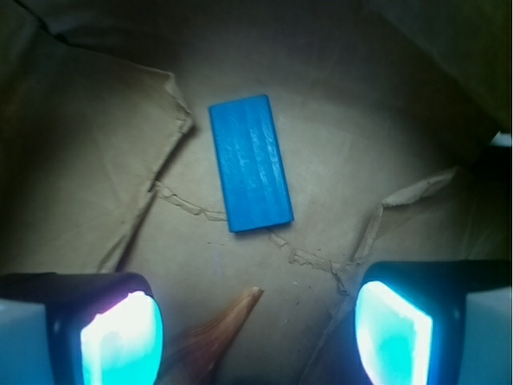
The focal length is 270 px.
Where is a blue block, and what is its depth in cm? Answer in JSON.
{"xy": [249, 162], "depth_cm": 11.9}
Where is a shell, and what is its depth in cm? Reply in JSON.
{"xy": [220, 332], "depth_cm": 12.2}
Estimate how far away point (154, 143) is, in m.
0.135
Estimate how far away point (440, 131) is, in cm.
12.2
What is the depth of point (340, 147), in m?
0.131
